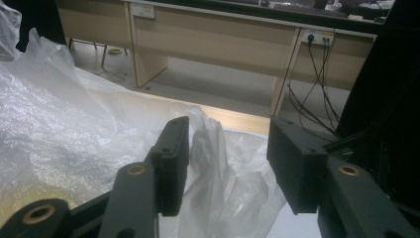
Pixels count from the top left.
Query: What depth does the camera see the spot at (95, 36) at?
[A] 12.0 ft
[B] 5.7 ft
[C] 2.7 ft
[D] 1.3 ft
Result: B
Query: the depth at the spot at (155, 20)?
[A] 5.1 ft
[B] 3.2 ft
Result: A
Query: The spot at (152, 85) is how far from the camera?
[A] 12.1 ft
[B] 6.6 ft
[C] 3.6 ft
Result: B
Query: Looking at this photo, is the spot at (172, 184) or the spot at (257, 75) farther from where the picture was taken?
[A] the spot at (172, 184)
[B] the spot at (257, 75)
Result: B
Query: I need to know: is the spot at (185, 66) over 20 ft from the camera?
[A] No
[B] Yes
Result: A
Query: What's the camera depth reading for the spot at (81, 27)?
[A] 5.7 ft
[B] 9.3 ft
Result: A
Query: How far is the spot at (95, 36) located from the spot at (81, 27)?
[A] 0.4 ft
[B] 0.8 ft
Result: A
